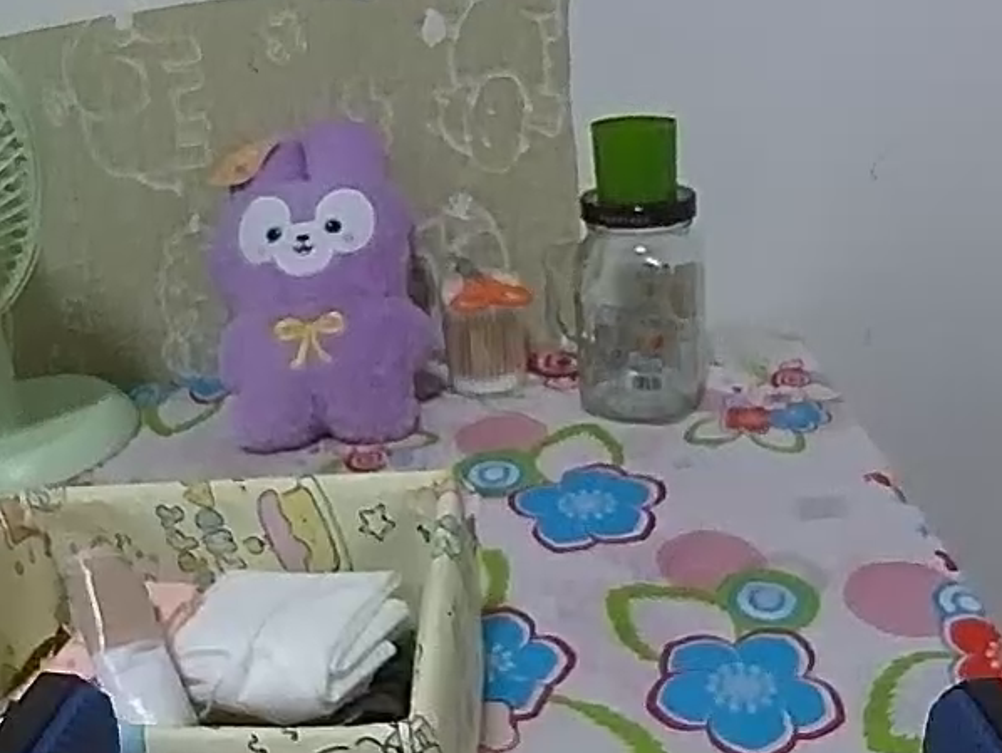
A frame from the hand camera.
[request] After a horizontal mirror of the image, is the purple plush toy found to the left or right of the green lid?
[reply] Right
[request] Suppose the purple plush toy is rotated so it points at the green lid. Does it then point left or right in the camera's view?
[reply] Right
